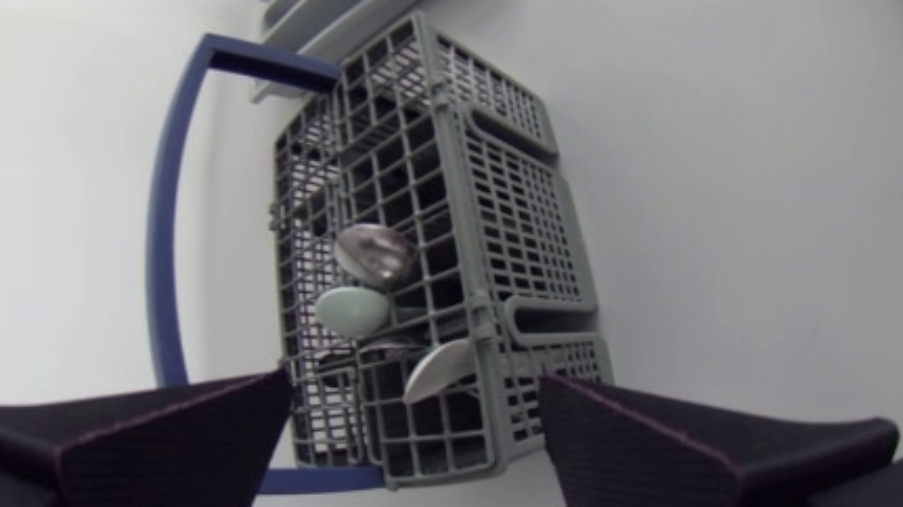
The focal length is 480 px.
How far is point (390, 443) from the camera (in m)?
0.194
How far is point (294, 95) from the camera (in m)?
0.528
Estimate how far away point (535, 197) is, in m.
0.246
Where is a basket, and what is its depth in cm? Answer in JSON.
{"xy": [415, 151], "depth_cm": 20.8}
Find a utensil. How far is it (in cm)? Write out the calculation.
Pixel: (373, 250)
Edge pixels: (334, 245), (413, 265)
Size in the image = √((413 - 334)² + (265 - 245)²) = 81 px
Physical size ≈ 3.4 cm
Depth = focal length · physical size / size in the image = 480 · 3.4 / 81 = 20.1 cm
